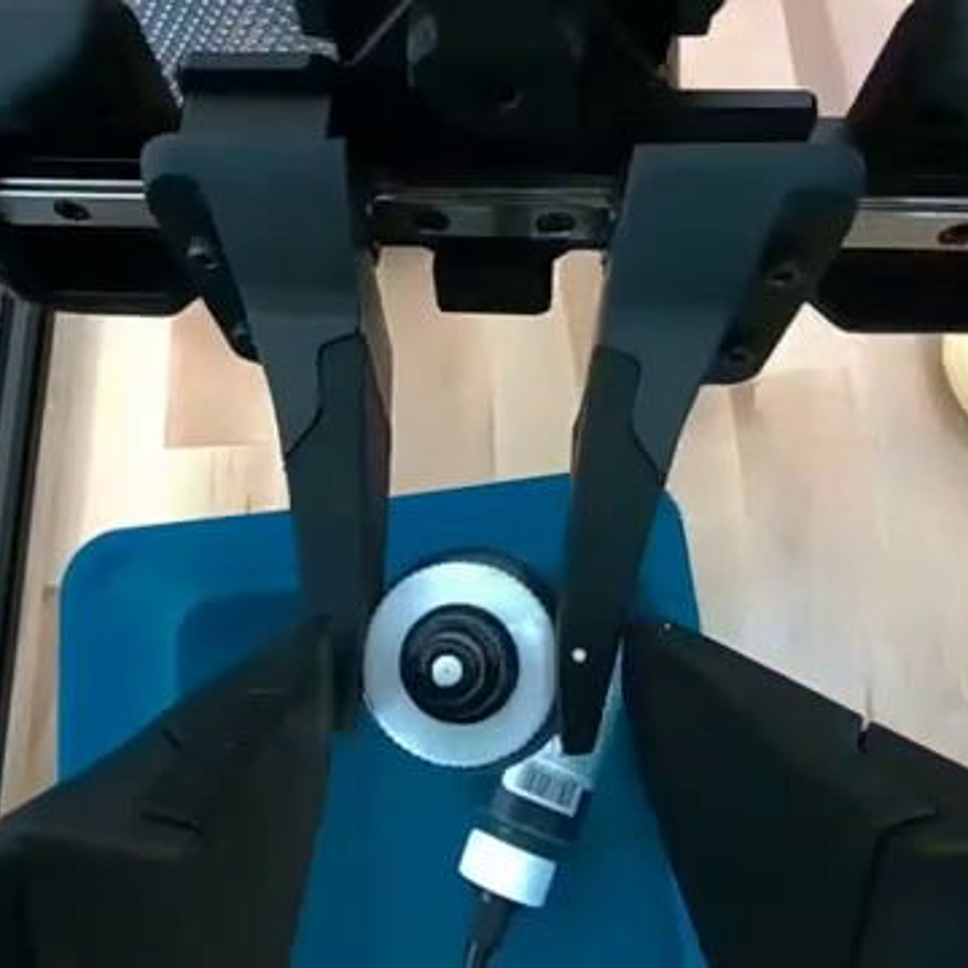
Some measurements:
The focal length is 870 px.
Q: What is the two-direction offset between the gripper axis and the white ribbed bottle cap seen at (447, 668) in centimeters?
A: 0.5 centimetres left; 0.5 centimetres down
